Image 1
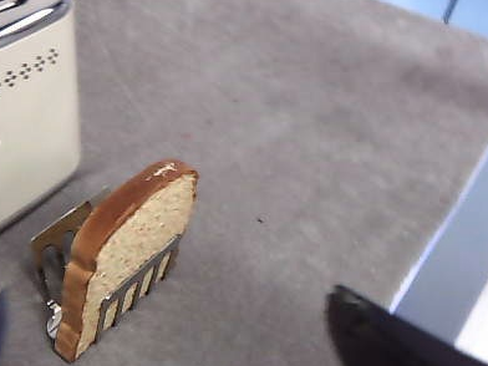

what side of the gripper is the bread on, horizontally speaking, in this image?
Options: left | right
left
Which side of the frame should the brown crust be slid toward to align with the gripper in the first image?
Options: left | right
right
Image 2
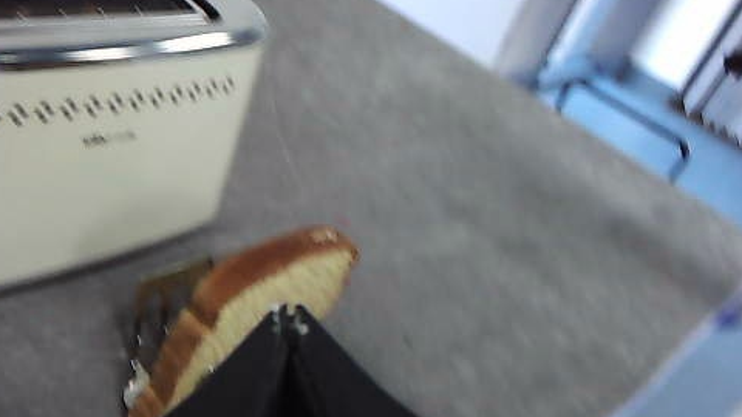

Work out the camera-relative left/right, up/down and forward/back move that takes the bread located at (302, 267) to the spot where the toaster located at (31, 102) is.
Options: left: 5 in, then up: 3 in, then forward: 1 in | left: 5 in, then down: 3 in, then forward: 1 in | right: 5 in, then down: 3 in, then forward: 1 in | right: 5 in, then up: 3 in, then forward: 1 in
left: 5 in, then up: 3 in, then forward: 1 in
